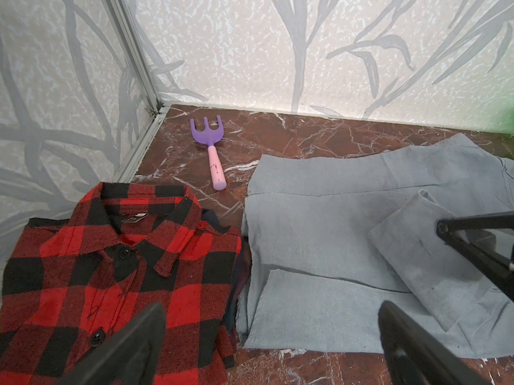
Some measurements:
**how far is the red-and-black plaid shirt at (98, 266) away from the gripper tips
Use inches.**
roughly 10.1 inches

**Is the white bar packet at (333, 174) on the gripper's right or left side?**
No white bar packet in view, so I can't say.

